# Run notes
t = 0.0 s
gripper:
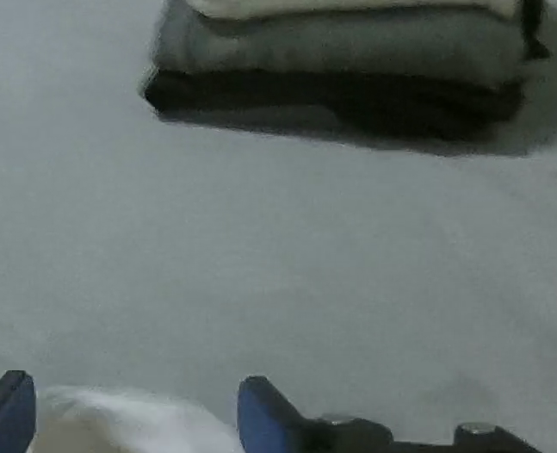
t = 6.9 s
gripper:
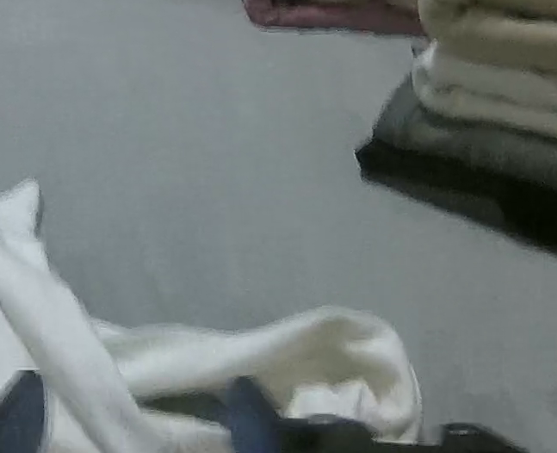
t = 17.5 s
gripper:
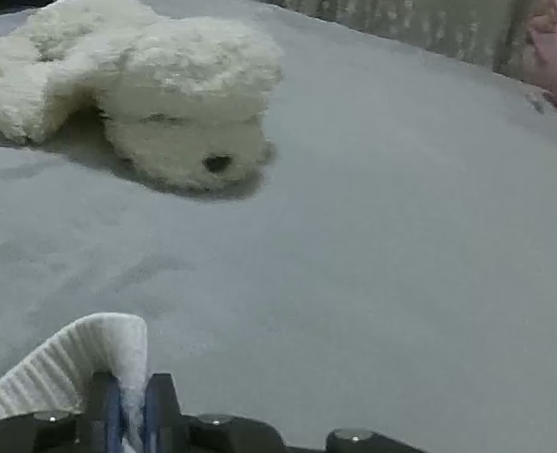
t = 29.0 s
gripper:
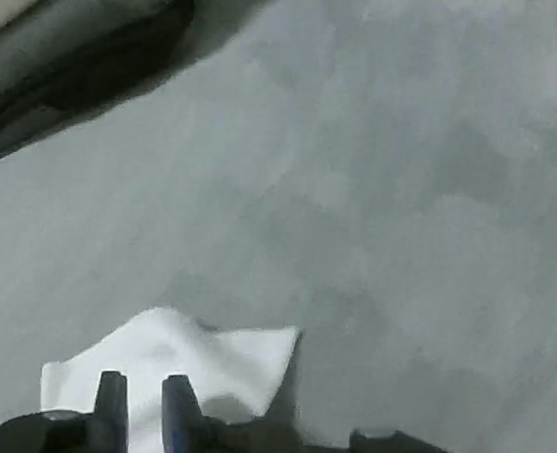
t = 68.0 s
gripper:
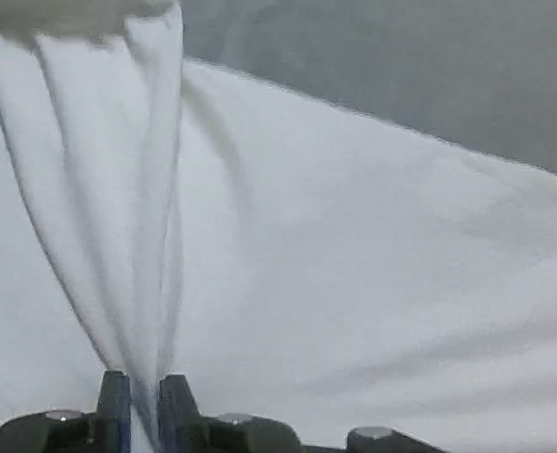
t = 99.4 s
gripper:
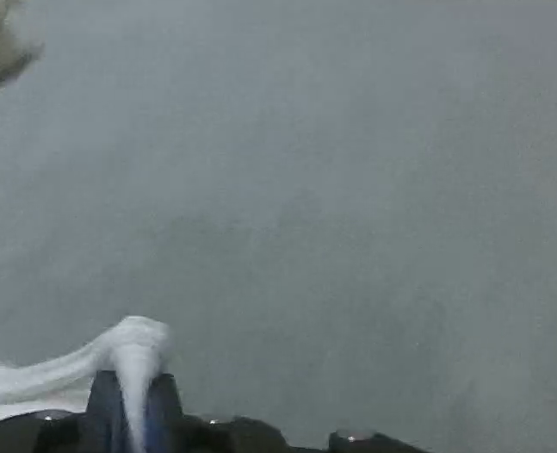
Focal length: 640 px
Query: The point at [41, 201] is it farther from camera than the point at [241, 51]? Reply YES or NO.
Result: NO
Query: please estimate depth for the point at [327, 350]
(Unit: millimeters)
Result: around 230 millimetres
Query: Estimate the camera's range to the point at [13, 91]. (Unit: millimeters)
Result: around 559 millimetres
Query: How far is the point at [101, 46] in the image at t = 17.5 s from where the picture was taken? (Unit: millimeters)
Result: around 427 millimetres
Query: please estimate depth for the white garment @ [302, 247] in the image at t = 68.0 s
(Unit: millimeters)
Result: around 176 millimetres
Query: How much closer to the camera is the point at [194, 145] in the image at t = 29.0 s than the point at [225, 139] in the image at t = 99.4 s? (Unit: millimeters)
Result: 129 millimetres
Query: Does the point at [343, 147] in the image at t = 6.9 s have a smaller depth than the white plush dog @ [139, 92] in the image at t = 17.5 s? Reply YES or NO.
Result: NO
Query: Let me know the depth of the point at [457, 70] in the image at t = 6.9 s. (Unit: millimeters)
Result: around 404 millimetres
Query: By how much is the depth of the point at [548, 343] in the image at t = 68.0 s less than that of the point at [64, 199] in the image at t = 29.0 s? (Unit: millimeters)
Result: 136 millimetres
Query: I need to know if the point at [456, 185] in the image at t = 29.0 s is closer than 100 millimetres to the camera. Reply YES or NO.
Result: NO
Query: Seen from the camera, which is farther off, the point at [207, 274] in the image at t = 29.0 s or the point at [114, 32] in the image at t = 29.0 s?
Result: the point at [114, 32] in the image at t = 29.0 s
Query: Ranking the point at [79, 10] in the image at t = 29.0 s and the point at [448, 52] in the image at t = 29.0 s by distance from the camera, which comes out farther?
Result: the point at [79, 10] in the image at t = 29.0 s
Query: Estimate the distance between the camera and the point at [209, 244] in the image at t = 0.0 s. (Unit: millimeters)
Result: around 279 millimetres
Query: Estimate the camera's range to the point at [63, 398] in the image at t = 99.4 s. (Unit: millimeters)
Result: around 182 millimetres
